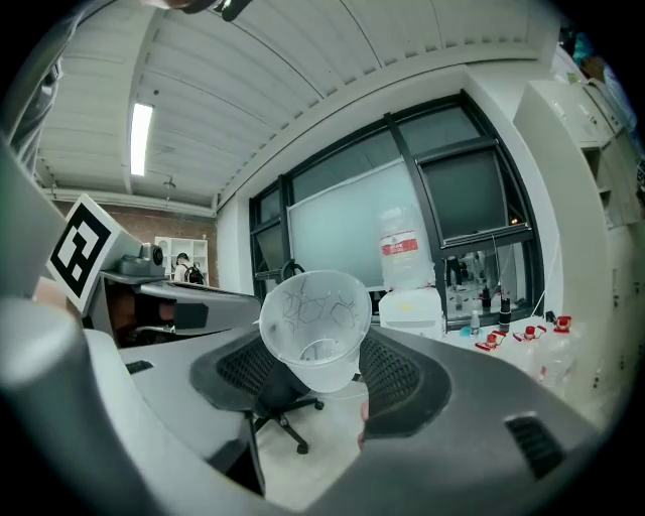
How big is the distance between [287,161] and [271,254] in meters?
1.423

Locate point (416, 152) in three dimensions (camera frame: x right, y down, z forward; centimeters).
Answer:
(98.1, -103.9, 123.8)

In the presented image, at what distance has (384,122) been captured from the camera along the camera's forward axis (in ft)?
4.355

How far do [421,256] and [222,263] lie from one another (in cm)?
326.6

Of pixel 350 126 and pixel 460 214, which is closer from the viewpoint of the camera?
pixel 460 214

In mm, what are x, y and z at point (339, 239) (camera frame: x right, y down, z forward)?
(203, -164, 1687)

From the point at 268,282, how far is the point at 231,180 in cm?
203.3

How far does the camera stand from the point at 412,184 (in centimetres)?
122.7

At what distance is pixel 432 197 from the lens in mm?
1122

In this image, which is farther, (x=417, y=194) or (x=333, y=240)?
(x=333, y=240)

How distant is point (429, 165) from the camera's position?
111.8 cm

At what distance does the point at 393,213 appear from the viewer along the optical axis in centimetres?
73.7

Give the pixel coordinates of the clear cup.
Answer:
[314,329]

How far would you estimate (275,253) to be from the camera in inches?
91.06

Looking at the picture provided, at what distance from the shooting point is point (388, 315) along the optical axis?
695 mm

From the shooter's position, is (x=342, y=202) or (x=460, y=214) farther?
(x=342, y=202)

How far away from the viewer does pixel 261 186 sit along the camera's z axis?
2415 millimetres

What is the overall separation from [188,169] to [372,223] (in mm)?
2912
